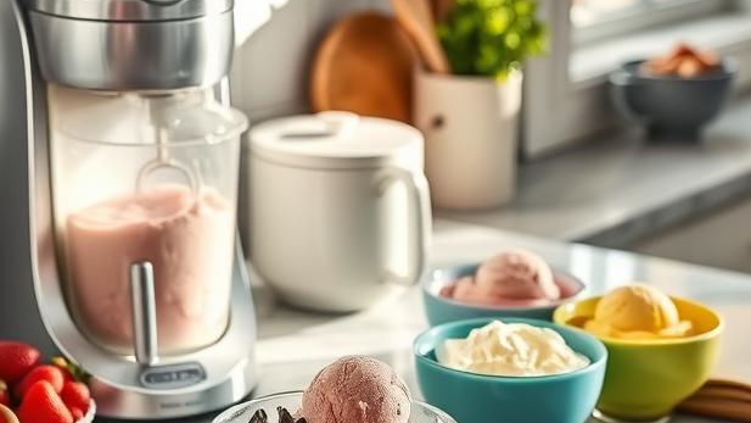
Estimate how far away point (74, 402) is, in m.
1.162
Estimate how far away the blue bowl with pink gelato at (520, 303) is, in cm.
138.3
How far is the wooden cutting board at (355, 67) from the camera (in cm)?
188.2
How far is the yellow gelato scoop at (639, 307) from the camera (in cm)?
129.9
